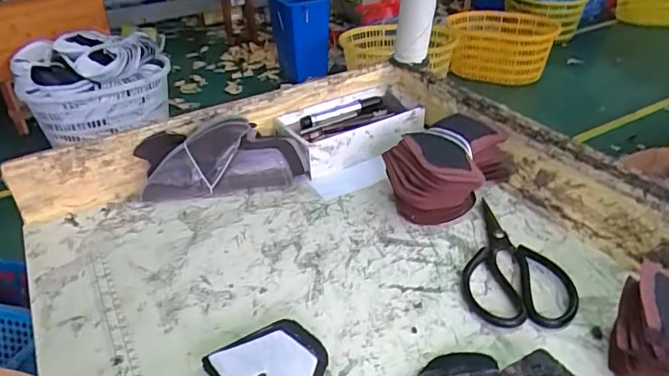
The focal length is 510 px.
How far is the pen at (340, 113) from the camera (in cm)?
73.8
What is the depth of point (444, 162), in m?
0.566
